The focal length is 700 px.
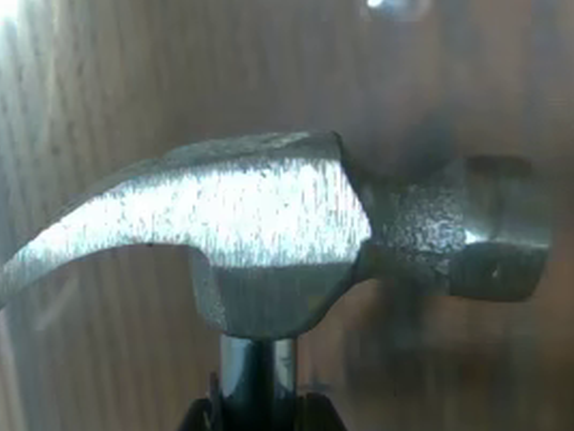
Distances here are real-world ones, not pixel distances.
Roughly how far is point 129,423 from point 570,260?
87 millimetres

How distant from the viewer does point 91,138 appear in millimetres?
123

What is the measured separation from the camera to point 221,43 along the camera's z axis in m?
0.120

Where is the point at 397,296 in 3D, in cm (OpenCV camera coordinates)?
(2.0, 1.5, 12.9)

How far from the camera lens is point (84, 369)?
0.429 feet

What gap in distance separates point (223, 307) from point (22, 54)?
0.069m

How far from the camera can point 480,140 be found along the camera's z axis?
0.402ft

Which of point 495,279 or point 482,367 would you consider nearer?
point 495,279

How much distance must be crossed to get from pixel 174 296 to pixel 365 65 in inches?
2.12

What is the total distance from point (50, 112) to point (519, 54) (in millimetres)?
83

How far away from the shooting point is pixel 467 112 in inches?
4.79

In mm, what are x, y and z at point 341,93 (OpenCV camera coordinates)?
(9, -21, 121)

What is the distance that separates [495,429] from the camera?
13.2cm

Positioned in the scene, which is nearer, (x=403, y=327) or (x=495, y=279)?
(x=495, y=279)

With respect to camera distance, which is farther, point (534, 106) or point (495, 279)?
point (534, 106)

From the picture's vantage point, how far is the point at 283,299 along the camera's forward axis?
3.16 inches

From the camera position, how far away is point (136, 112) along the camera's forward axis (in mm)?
122

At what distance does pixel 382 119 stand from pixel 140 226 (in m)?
0.055

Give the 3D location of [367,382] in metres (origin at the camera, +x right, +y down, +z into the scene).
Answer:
(0.015, 0.031, 0.131)

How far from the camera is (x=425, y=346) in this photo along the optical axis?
0.130 m
